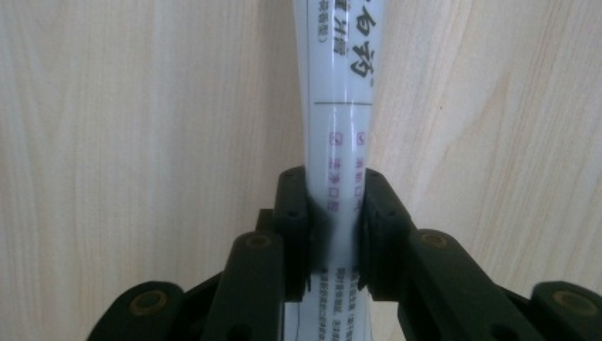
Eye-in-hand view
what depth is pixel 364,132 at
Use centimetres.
7.0
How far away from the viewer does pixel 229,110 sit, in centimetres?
13.8
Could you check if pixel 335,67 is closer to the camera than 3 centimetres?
no
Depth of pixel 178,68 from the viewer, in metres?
0.135
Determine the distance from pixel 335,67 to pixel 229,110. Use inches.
3.3
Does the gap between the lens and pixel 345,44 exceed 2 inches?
yes
